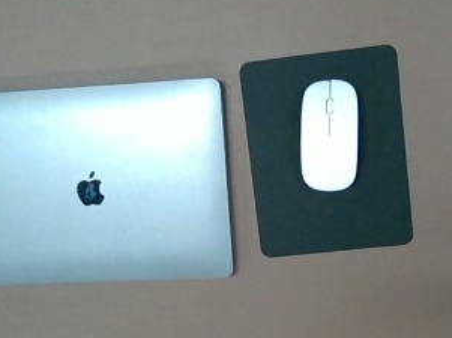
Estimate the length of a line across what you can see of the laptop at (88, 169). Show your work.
True size ≈ 21.1 cm
Opposite edges: (83, 88), (96, 281)
Size in pixels = √((96 - 83)² + (281 - 88)²) = 193 px
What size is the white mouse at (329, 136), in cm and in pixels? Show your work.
True size ≈ 11.4 cm
Opposite edges: (329, 80), (329, 191)
Size in pixels = 191 - 80 = 111 px
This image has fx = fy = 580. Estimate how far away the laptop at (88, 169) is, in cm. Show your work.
Distance = focal length × true size / size in pixels = 580 × 21.1 / 193 = 63.4 cm
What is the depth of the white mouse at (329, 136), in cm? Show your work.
Distance = focal length × true size / size in pixels = 580 × 11.4 / 111 = 59.6 cm
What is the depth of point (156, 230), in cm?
63.4
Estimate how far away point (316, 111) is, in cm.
59.5
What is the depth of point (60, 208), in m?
0.638
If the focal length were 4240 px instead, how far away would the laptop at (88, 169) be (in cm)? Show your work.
Distance = focal length × true size / size in pixels = 4240 × 21.1 / 193 = 463.5 cm
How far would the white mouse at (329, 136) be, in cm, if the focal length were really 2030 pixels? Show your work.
Distance = focal length × true size / size in pixels = 2030 × 11.4 / 111 = 208.5 cm
